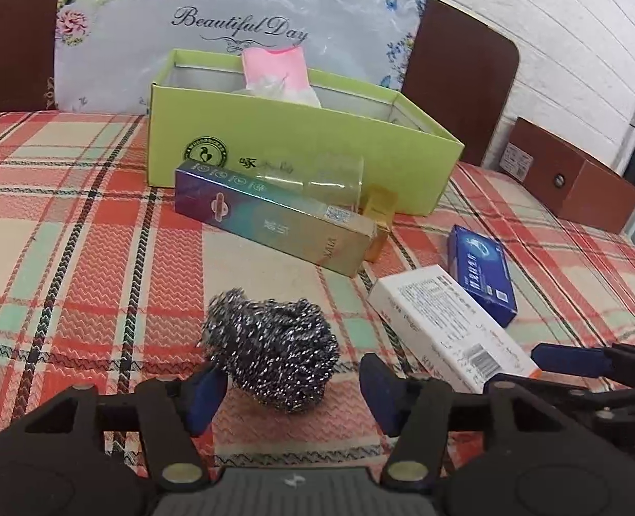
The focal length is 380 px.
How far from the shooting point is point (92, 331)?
0.172 metres

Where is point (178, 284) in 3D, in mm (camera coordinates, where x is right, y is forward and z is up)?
(-83, 219, -16)

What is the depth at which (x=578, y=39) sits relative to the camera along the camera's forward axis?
532 millimetres

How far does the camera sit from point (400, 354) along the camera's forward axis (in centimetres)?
22.0

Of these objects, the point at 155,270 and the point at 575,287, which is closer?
the point at 155,270

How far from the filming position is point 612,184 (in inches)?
20.47

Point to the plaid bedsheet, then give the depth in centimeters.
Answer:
(43,255), 19.9 centimeters

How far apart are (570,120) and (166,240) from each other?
812 millimetres

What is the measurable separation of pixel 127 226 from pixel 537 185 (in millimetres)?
613

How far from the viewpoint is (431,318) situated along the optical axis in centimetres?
22.4

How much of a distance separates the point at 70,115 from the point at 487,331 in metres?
0.494

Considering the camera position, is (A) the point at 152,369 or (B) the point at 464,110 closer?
(A) the point at 152,369

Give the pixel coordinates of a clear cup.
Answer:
(336,183)

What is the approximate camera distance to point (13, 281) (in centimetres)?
17.4

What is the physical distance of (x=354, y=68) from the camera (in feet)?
1.580

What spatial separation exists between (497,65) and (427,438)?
63.7cm

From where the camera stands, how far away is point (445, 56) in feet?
1.637

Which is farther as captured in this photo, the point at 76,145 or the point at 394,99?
the point at 394,99

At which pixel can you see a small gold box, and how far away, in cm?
[379,219], 28.0 cm

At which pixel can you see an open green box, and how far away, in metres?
(300, 147), 0.299 metres

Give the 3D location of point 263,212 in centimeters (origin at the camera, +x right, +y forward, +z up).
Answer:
(-3.6, 25.6, 3.1)

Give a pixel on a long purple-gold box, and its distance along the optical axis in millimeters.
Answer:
[269, 219], 258 millimeters

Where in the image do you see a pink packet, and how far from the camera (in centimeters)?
(274, 70), 36.6 centimeters
